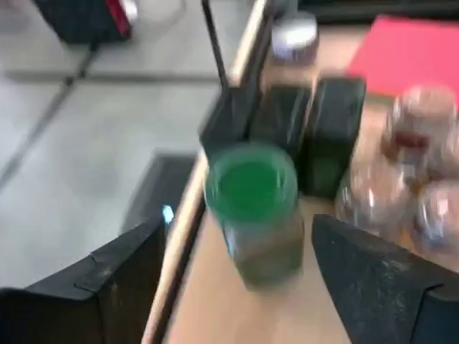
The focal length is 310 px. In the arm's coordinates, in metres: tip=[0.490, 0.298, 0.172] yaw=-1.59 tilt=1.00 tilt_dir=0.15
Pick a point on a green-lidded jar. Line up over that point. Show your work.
Green-lidded jar: at (253, 215)
Where the gripper would land: (276, 307)
Offset right in the image ≈ 0.003 m
Offset up in the image ≈ 0.014 m
Image right, in the arm's axes = (cos(yaw), sin(yaw)) = (cos(-1.59), sin(-1.59)) = (-0.019, -1.000)
Image up, in the arm's axes = (-sin(yaw), cos(yaw)) = (1.000, -0.019)
Move = offset right · image right + offset up · image up = 0.003 · (-0.019, -1.000) + 0.014 · (1.000, -0.019) = (0.014, -0.003) m
New position = tip + move = (0.490, 0.298) + (0.014, -0.003) = (0.504, 0.295) m
Length of the move = √(0.014² + (-0.003)²) = 0.014 m
Lined up before the move (within 0.02 m)? 0.014 < 0.02, so yes
